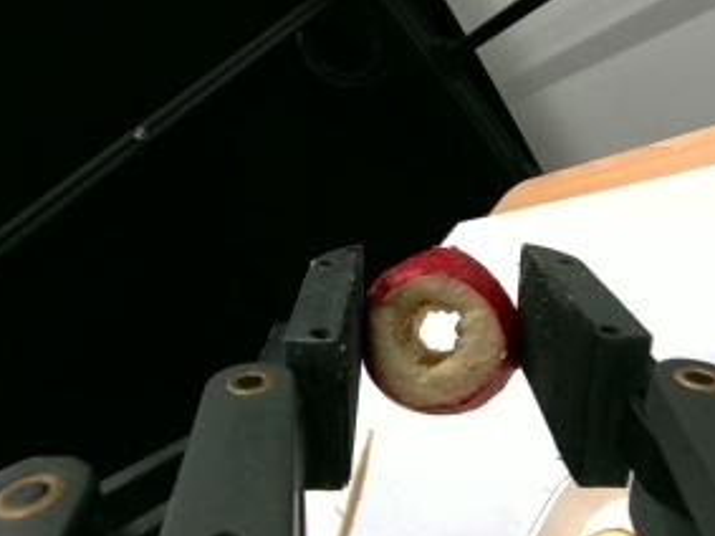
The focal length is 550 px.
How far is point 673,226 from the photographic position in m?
0.349

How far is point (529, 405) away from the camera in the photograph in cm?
31.6

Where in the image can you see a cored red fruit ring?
(440, 329)

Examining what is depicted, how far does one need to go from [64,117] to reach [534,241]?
1081 millimetres

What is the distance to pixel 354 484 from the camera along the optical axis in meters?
0.382

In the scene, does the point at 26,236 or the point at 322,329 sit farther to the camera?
the point at 26,236

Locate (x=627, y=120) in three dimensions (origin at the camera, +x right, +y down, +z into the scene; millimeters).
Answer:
(850, -464, 1655)

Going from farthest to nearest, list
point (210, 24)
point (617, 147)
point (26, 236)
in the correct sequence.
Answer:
point (617, 147) → point (210, 24) → point (26, 236)

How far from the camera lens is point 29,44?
3.801 feet

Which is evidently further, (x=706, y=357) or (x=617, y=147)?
(x=617, y=147)

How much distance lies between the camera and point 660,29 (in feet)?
4.706

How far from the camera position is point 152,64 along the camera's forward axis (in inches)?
50.19

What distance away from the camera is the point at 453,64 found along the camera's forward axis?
4.943 ft

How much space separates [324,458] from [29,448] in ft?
4.173

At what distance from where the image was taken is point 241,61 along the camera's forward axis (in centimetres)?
136.2

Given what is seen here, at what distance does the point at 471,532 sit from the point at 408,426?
0.121 meters

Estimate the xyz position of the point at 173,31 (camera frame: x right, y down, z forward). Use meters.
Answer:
(-0.428, -0.553, 1.301)

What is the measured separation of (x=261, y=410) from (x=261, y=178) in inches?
53.63
